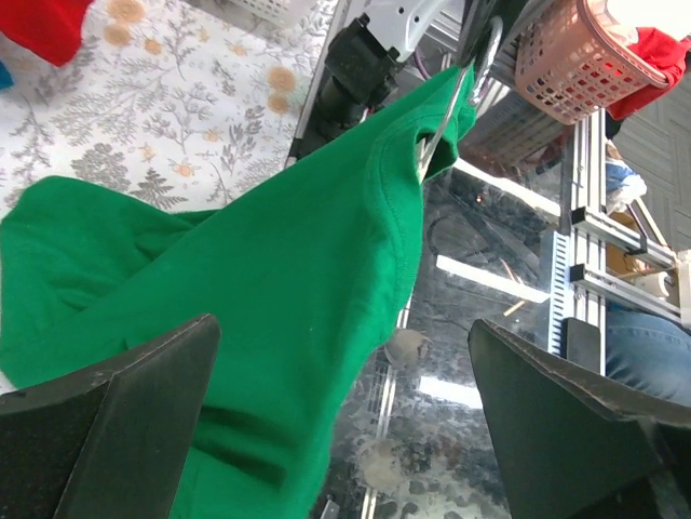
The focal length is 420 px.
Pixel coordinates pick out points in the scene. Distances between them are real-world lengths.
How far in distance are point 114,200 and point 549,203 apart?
26.65 inches

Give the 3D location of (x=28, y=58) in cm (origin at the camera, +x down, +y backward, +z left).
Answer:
(-22.7, -45.7, 35.2)

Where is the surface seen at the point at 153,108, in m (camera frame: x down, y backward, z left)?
(-0.187, -0.499, 0.233)

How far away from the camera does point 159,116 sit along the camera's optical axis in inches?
19.67

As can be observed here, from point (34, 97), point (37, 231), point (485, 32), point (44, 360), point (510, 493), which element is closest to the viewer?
point (510, 493)

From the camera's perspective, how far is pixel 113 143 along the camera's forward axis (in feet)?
1.546

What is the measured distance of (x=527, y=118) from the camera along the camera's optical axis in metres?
0.778

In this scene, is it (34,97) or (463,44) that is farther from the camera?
(34,97)

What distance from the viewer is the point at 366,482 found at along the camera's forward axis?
19.32 inches

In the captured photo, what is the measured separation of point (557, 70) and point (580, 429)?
2.539 ft

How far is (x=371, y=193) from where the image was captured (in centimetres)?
21.4

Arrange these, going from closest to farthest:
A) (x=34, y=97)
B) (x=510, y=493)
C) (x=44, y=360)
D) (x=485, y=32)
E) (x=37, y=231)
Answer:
(x=510, y=493) → (x=485, y=32) → (x=44, y=360) → (x=37, y=231) → (x=34, y=97)

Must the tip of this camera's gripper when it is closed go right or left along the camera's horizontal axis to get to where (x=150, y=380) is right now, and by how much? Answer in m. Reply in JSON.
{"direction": "left", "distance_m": 0.043}

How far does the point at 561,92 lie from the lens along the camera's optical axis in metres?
0.723

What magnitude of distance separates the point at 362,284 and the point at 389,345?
37.0cm

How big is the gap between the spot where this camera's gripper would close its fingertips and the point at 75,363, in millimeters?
338

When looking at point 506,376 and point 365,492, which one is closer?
point 506,376

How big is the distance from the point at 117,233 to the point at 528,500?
0.449 m

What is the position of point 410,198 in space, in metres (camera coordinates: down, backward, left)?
(-0.034, -0.214, -0.032)

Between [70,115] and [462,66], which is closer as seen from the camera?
[462,66]

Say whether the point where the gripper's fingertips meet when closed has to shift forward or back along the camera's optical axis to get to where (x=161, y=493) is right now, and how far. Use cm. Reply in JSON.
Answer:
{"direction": "back", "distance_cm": 4.4}

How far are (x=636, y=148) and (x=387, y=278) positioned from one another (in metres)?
2.559

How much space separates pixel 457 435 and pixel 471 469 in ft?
0.160

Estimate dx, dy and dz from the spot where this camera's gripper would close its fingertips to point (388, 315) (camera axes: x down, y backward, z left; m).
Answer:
(0.005, -0.046, -0.022)

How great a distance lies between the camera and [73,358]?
1.230ft

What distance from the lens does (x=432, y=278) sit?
601mm

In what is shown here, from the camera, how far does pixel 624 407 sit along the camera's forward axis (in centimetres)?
6.8
